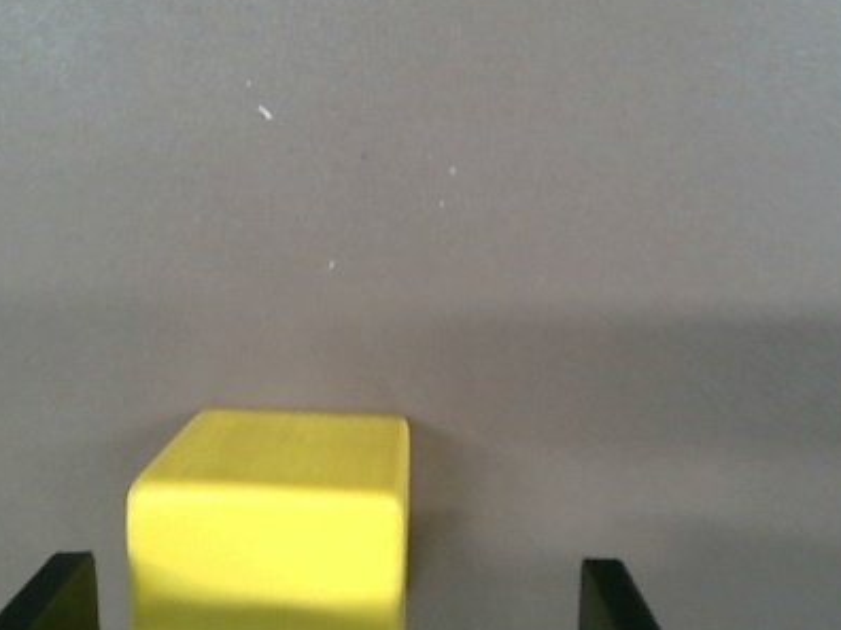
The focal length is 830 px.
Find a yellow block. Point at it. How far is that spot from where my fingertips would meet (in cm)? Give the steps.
Where the fingertips would meet: at (346, 580), depth ≈ 16.4 cm
Yellow block: at (270, 516), depth ≈ 14.2 cm
Forward = object depth − fingertip depth = 14.2 − 16.4 = -2.2 cm
Right of the fingertips ≈ -1.2 cm
Down from the fingertips ≈ -1.9 cm
Distance = √(forward² + right² + down²) = √((-2.2)² + (-1.2)² + (-1.9)²) = 3.1 cm
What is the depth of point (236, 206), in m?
0.18
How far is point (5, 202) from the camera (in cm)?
18.5
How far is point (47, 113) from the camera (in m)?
0.18
